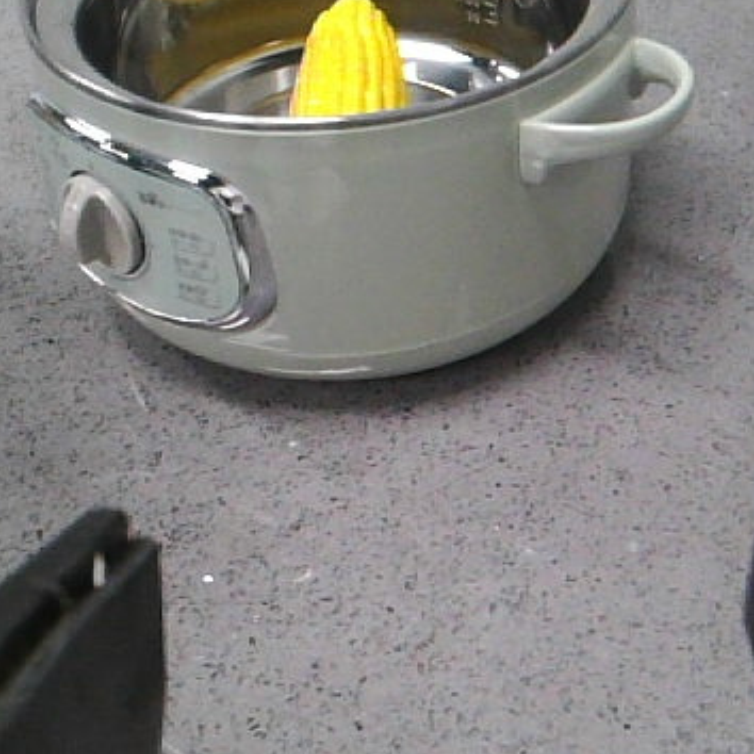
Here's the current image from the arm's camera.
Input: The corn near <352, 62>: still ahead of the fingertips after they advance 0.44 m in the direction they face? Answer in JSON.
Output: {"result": false}
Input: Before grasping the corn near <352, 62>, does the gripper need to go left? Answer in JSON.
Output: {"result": true}
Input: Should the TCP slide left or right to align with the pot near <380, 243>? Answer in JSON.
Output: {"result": "left"}
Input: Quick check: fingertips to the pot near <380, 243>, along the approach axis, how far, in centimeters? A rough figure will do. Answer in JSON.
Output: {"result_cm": 24}
